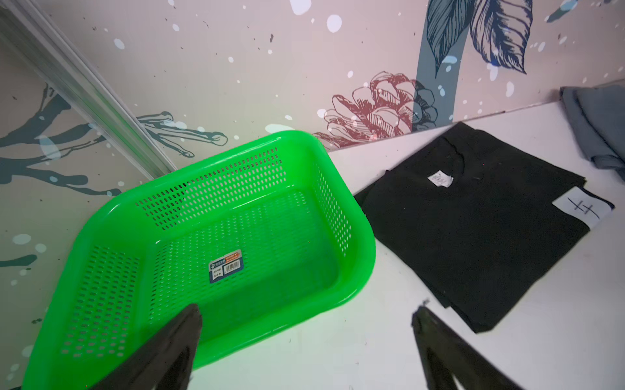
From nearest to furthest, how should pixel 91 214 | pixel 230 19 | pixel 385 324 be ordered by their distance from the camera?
1. pixel 385 324
2. pixel 230 19
3. pixel 91 214

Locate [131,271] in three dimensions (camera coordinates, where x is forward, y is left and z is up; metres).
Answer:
(0.351, 0.285, -0.121)

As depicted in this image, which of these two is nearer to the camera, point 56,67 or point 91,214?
point 56,67

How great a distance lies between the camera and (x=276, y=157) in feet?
1.251

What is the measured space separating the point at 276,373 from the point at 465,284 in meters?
0.252

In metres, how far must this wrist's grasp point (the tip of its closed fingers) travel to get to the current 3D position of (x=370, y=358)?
0.215

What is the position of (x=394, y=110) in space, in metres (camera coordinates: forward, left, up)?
(0.436, -0.170, 0.152)

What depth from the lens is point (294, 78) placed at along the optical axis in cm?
36.6

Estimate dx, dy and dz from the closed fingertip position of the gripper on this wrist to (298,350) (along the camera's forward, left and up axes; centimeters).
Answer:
(17.3, 1.3, -13.2)

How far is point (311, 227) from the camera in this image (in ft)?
1.194

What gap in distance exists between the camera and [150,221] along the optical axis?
1.234 ft

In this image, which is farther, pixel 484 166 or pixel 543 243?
pixel 484 166

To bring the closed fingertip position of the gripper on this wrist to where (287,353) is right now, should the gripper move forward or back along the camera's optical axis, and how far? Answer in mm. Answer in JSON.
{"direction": "forward", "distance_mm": 173}

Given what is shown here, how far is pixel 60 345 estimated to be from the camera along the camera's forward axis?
237 millimetres

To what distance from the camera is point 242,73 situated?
346 mm

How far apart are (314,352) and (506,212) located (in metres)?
0.321

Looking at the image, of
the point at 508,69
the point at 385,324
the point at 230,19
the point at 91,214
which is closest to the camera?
the point at 385,324

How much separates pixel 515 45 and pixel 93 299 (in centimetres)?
74.6

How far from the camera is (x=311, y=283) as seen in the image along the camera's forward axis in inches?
12.22

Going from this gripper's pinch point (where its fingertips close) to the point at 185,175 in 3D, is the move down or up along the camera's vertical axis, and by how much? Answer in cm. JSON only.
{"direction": "up", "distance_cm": 7.3}

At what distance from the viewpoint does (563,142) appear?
37.2 centimetres

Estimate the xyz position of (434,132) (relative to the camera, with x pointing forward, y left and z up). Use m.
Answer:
(0.440, -0.251, 0.110)

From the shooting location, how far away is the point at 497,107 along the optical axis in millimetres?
457

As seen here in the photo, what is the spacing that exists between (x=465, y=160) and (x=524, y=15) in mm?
228

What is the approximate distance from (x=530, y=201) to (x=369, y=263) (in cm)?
28.1

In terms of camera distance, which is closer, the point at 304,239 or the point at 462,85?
the point at 304,239

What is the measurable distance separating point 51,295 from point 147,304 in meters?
0.106
